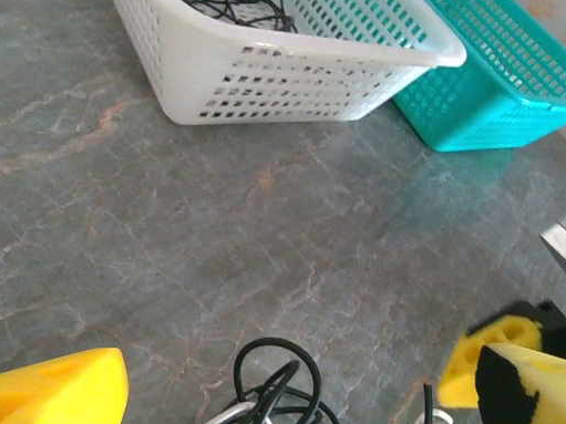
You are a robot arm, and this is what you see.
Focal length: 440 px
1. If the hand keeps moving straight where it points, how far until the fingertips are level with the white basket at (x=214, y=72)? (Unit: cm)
I'd say 19.0 cm.
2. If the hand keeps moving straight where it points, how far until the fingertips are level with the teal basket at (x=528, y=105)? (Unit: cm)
I'd say 29.3 cm.
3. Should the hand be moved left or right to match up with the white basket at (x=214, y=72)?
The white basket at (x=214, y=72)? left.
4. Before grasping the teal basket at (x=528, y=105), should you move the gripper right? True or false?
True.
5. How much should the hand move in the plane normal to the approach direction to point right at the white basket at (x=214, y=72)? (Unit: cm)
You'd move 5.0 cm to the left and 3.3 cm up.
